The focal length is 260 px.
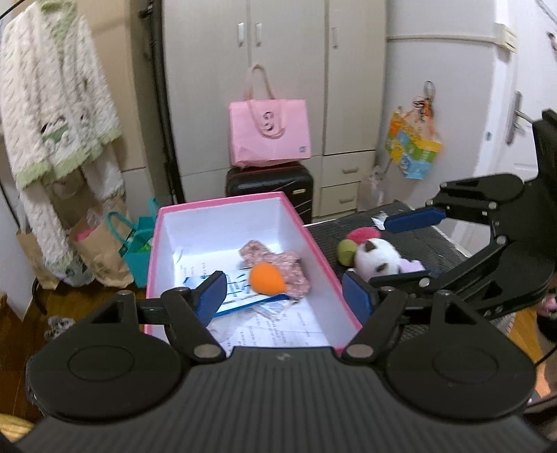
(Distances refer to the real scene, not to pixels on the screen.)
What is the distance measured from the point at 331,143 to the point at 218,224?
3.171 feet

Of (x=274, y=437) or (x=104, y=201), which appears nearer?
(x=274, y=437)

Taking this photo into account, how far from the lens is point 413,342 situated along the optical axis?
0.196 ft

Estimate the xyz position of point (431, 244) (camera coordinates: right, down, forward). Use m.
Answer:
(0.315, 0.061, 0.478)

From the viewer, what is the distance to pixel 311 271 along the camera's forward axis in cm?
33.7

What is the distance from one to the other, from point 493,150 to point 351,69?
0.732 m

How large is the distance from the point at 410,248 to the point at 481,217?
32.9 centimetres

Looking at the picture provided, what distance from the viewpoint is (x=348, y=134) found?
4.101 feet

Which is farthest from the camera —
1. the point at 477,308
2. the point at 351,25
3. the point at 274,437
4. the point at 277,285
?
the point at 351,25

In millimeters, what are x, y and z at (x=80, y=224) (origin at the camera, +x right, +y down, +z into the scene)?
(-882, 45, 892)

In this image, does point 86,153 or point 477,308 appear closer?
point 477,308

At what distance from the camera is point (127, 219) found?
3.429 feet

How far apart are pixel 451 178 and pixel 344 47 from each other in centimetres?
74.2

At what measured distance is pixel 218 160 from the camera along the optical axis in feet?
3.629

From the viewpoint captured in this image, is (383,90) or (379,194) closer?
(383,90)

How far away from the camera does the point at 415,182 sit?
43.31 inches

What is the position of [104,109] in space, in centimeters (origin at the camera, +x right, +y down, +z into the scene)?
(-69.1, -41.2, 78.0)

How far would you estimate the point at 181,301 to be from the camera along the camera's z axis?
3.65 inches

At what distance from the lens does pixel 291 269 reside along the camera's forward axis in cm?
34.4

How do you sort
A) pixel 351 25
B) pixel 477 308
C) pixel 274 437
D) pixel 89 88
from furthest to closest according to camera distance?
pixel 351 25
pixel 89 88
pixel 477 308
pixel 274 437

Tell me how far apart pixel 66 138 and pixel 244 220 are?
2.304 feet

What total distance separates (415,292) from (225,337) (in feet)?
0.843

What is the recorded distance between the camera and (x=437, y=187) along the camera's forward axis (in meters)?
0.960
